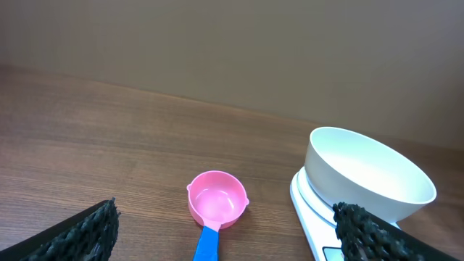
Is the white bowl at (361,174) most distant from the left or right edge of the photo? left
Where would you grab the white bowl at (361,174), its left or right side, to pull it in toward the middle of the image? left
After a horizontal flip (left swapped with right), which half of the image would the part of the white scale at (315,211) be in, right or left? left
